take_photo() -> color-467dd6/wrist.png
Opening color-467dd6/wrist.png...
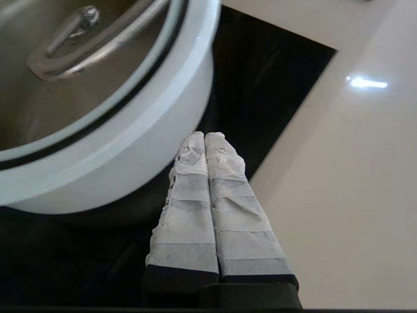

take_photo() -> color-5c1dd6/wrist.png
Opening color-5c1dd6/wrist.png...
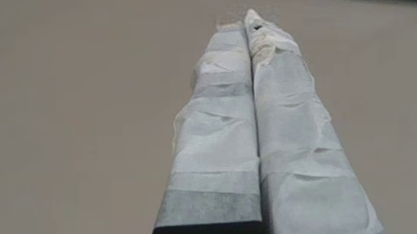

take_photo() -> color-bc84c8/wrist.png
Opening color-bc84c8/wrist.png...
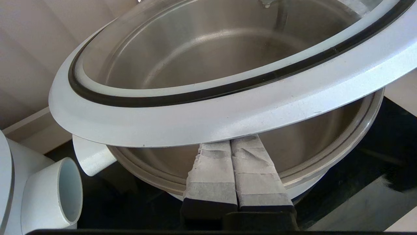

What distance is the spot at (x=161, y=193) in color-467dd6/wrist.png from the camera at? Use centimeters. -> That's 29.3 cm.
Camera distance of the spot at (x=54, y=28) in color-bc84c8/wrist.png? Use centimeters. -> Close to 34.3 cm.
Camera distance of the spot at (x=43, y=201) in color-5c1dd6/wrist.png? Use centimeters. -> Looks like 30.9 cm.
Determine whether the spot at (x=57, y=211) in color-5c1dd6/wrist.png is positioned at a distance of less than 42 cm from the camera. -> yes
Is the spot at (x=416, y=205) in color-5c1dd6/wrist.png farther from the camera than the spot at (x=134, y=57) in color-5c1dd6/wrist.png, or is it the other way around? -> The spot at (x=134, y=57) in color-5c1dd6/wrist.png is deeper.
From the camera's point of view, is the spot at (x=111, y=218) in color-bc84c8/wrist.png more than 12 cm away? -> yes
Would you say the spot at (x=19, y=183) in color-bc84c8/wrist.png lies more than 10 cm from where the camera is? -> yes
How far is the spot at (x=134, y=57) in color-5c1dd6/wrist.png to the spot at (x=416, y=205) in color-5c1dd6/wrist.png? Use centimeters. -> I'd say 22.4 cm.
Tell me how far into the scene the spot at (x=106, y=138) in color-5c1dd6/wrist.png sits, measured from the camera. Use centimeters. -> 33.4 cm.
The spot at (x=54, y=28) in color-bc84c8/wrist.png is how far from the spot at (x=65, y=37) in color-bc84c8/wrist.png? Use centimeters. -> Looks like 2.1 cm.
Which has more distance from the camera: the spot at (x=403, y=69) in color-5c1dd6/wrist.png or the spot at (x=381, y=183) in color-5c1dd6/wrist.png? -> The spot at (x=403, y=69) in color-5c1dd6/wrist.png, it's more distant.
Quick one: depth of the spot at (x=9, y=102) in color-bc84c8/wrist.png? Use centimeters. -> Looks like 38.1 cm.
